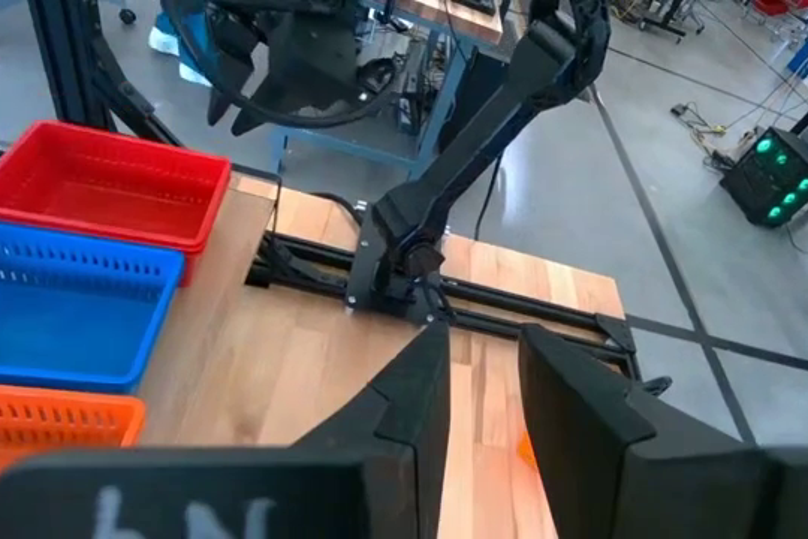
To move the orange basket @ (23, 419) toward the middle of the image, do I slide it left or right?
right
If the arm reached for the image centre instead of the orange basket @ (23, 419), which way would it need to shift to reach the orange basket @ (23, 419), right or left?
left
